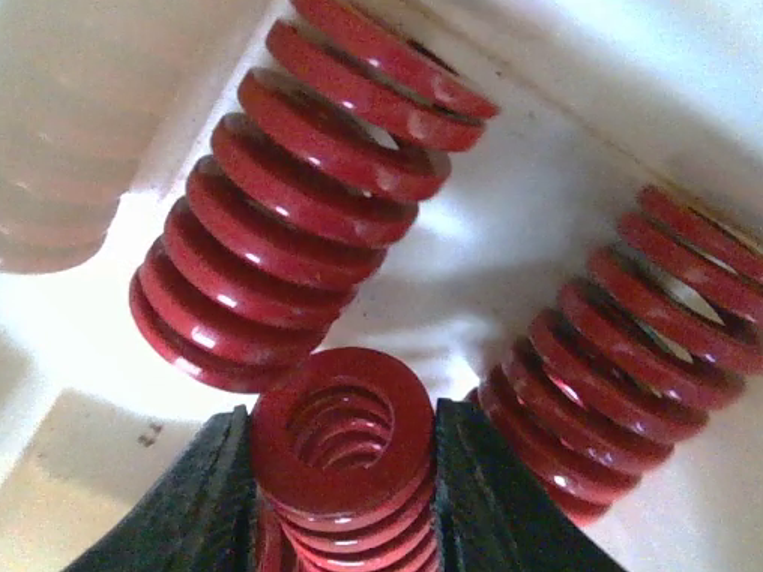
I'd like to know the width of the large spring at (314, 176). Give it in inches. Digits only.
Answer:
1.1
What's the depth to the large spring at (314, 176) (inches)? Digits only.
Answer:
2.9
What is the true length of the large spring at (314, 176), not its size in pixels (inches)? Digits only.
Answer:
2.0
